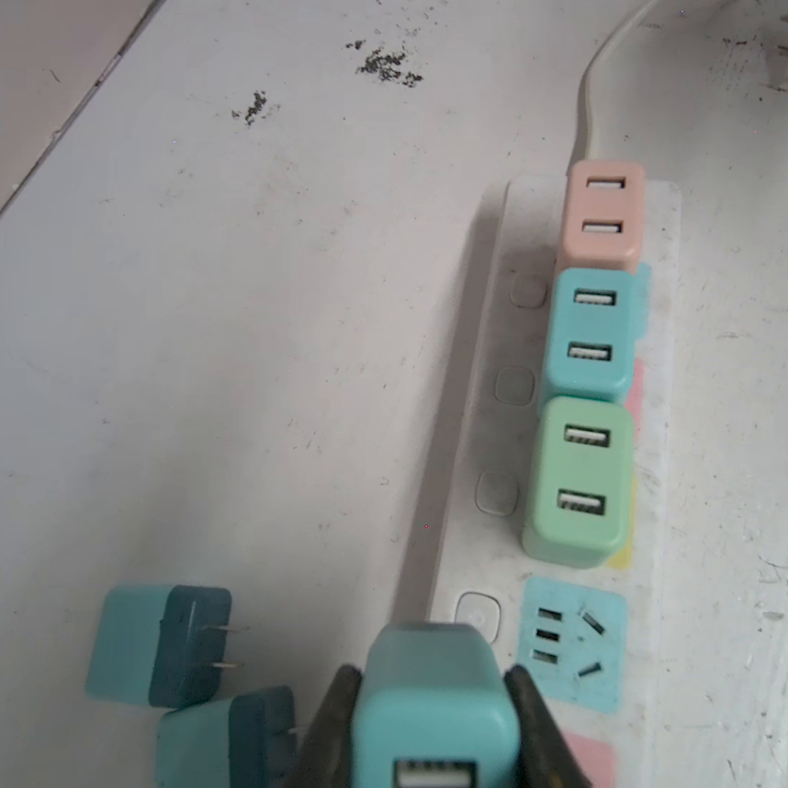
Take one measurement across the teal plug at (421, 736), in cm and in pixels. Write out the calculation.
Actual span ≈ 2.5 cm
Opposite edges: (351, 734), (518, 740)
Span in pixels = √((518 - 351)² + (740 - 734)²) = 167 px
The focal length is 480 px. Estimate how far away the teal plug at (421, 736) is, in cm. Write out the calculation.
Depth = focal length × actual span / span in pixels = 480 × 2.5 / 167 = 7.2 cm
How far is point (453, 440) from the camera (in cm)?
22.0
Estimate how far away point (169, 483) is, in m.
0.238
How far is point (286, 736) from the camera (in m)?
0.182
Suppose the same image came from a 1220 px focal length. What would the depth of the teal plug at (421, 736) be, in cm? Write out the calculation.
Depth = focal length × actual span / span in pixels = 1220 × 2.5 / 167 = 18.3 cm
